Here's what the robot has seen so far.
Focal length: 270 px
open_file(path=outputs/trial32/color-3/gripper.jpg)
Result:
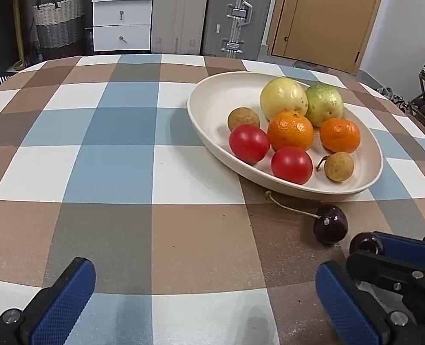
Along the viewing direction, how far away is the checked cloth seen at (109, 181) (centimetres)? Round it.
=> Roughly 21 cm from the viewpoint.
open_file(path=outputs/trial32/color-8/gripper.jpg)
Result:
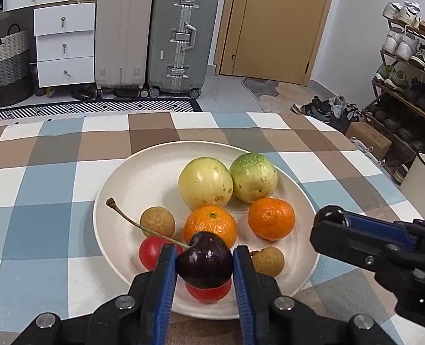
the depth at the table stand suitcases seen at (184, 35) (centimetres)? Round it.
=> The camera is 143 cm from the table stand suitcases seen at (184, 35).
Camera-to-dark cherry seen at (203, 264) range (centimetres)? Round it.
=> 12 cm.
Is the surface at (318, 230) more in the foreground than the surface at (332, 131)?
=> Yep
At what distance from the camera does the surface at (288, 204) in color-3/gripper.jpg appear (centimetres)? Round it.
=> It's 23 cm away.
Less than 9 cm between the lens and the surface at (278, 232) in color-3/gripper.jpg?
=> Nope
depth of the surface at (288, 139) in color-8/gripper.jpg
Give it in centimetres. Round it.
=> It's about 47 cm away.
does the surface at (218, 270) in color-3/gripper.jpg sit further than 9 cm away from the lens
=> Yep
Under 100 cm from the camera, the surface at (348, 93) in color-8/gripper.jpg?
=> Nope
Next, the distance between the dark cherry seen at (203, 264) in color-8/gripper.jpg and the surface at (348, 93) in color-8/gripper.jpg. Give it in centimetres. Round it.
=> roughly 281 cm
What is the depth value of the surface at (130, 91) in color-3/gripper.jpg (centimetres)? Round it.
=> Roughly 33 cm from the viewpoint.
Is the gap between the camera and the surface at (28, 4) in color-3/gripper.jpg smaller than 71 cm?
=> Nope
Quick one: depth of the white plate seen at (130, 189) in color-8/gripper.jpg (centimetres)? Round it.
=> The white plate seen at (130, 189) in color-8/gripper.jpg sits about 28 cm away.
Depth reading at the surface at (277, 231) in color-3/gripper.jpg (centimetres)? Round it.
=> It's about 20 cm away.
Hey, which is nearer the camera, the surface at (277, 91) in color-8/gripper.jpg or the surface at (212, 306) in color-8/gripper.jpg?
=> The surface at (212, 306) in color-8/gripper.jpg is the nearer one.
